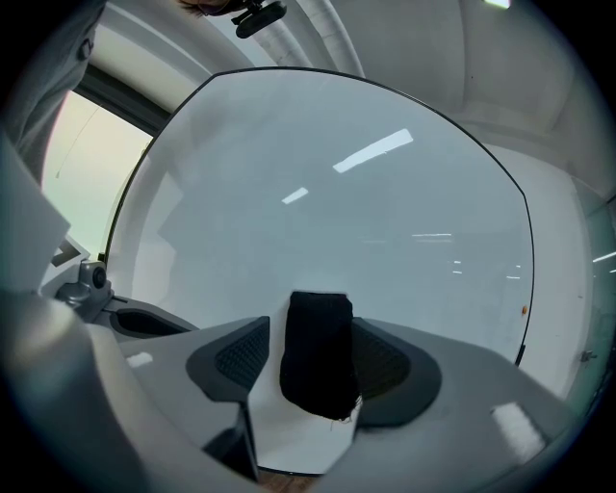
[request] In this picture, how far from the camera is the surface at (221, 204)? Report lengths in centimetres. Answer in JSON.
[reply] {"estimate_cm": 16.5}
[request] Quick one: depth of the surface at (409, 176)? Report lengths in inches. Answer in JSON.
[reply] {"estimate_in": 7.3}
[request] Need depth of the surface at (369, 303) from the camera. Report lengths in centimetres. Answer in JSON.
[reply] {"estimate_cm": 15.5}
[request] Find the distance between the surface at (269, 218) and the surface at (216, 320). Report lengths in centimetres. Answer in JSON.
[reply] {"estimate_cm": 14.1}
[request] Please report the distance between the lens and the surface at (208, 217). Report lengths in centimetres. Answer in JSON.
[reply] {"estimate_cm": 16.3}
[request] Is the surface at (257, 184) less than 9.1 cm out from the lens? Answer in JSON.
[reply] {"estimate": false}
